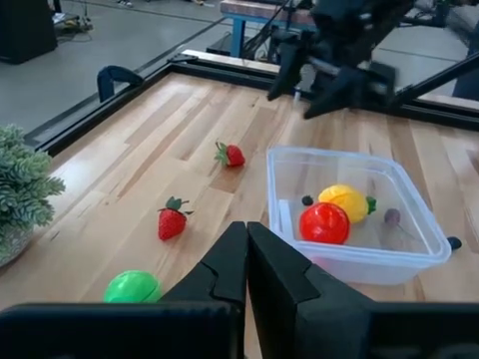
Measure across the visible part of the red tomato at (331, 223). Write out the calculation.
Real size ≈ 5.3 cm
Edges: (299, 223), (349, 223)
Size in the image = 349 - 299 = 50 px
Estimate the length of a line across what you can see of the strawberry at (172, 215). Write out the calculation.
Real size ≈ 5.3 cm
Edges: (161, 239), (181, 200)
Size in the image = sqrt((181 - 161)^2 + (239 - 200)^2) = 44 px
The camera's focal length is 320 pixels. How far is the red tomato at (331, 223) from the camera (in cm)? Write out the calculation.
Distance from the camera = focal length * real size / size in the image = 320 * 5.3 / 50 = 33.9 cm
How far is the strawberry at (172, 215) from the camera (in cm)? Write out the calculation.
Distance from the camera = focal length * real size / size in the image = 320 * 5.3 / 44 = 38.5 cm
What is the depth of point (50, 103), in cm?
250.0
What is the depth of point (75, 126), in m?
0.520
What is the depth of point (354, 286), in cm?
33.7
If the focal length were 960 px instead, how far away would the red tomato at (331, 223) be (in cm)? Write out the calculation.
Distance from the camera = focal length * real size / size in the image = 960 * 5.3 / 50 = 101.8 cm
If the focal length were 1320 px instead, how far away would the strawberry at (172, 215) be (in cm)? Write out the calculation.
Distance from the camera = focal length * real size / size in the image = 1320 * 5.3 / 44 = 159.0 cm
